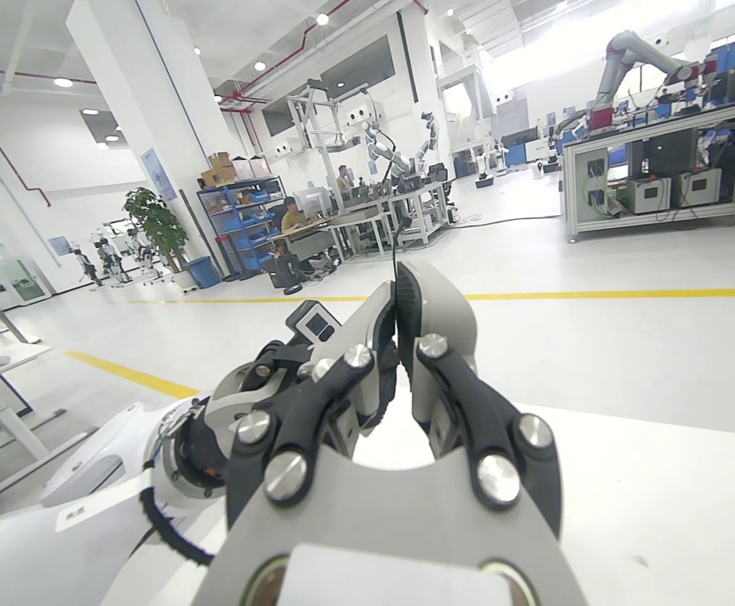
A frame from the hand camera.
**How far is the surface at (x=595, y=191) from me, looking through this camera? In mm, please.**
around 2347 millimeters

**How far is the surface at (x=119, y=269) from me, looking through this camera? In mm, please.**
around 6558 millimeters

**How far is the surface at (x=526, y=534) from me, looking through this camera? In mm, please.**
around 54 millimeters

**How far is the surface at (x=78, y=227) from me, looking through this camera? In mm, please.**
around 6321 millimeters

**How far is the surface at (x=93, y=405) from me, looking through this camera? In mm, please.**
around 2521 millimeters

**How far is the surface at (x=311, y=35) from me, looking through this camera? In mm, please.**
around 5460 millimeters

